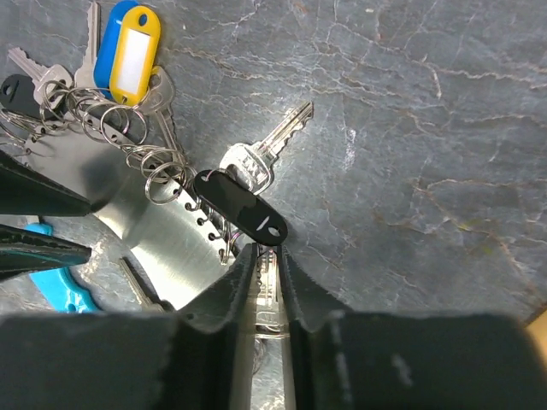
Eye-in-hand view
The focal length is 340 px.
object width the black key at [244, 209]: 1.7 centimeters.
closest to lens, the thin silver key at [84, 80] or the black key at [244, 209]: The black key.
length (the black key at [244, 209]): 5.0 centimeters.
est. distance the thin silver key at [84, 80] to the black key at [244, 209]: 12.0 centimeters.
